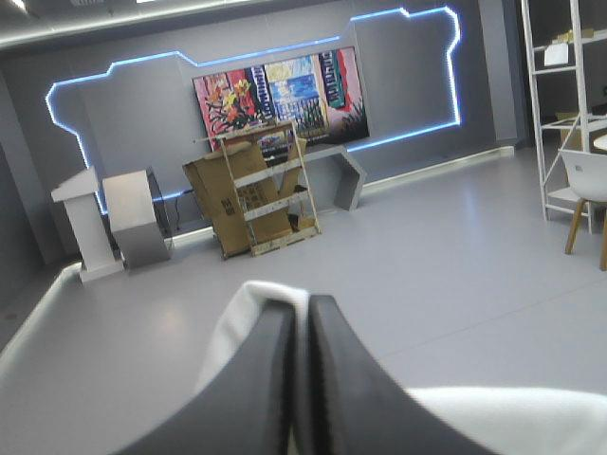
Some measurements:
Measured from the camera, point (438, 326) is 271 centimetres away.
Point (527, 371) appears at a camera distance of 217 centimetres.
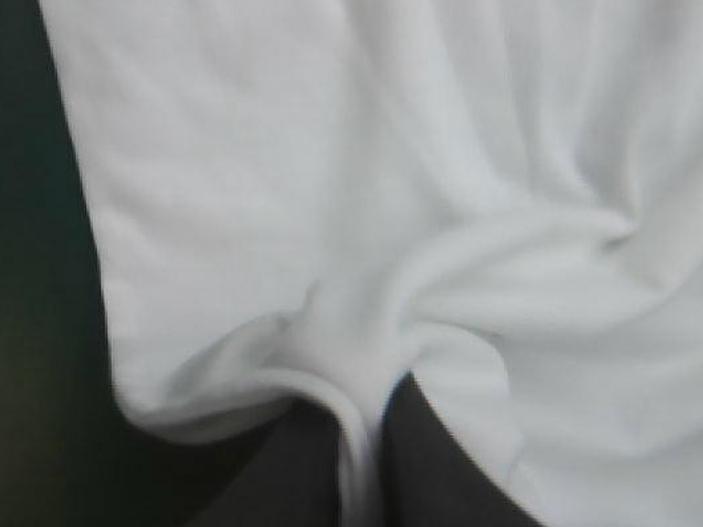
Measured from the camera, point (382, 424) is 10 centimetres away.
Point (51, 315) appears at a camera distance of 18 centimetres.
